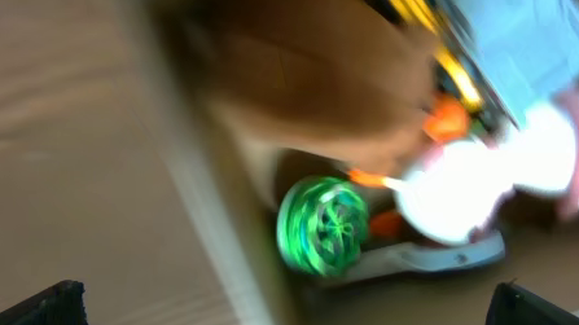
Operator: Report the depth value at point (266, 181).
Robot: Roughly 25.4 centimeters.
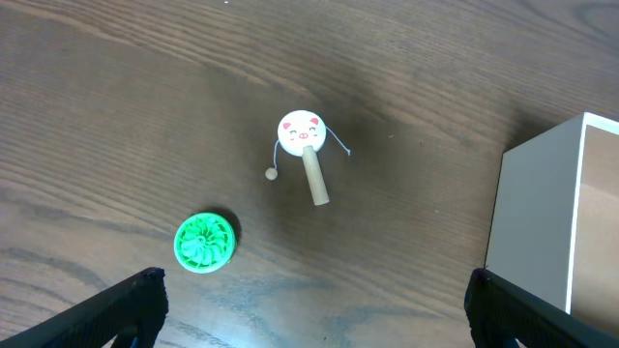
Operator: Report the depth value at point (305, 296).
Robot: Roughly 29.1 centimeters.
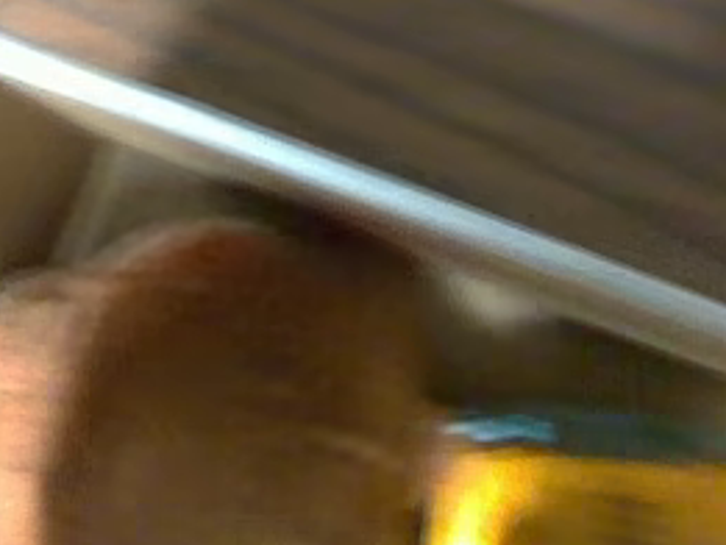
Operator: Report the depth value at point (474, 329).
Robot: Roughly 20.1 centimeters.
